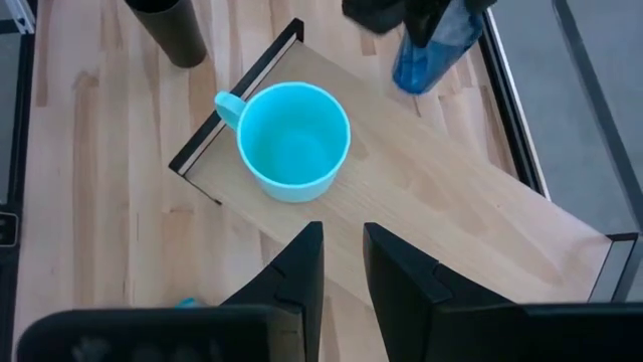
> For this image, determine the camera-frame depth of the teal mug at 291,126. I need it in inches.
12
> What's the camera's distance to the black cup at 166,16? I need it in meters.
0.40
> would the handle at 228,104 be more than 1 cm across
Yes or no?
Yes
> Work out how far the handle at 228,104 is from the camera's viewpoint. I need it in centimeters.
26
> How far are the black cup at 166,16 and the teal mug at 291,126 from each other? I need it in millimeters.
239
